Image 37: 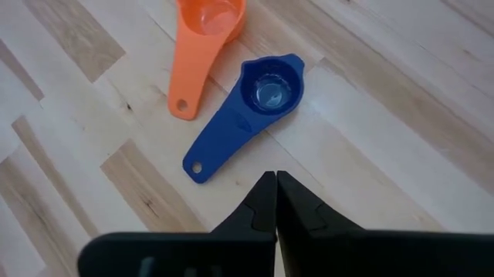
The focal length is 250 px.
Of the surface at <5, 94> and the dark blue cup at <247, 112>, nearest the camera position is the dark blue cup at <247, 112>.
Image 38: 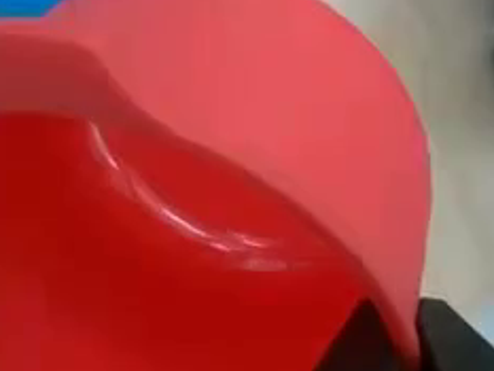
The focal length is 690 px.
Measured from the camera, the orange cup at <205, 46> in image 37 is 20.8 centimetres away.
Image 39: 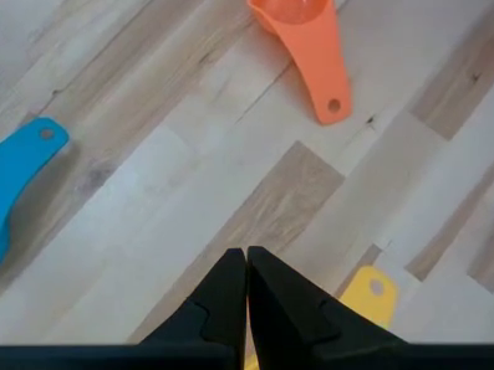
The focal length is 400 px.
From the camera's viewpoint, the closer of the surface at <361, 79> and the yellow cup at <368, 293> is the yellow cup at <368, 293>.
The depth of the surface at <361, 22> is 33.8 centimetres.
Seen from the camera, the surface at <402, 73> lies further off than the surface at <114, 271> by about 5.5 centimetres.
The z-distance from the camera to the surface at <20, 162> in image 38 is 13.2 centimetres.
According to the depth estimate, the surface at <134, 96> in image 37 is 24.0 centimetres from the camera.
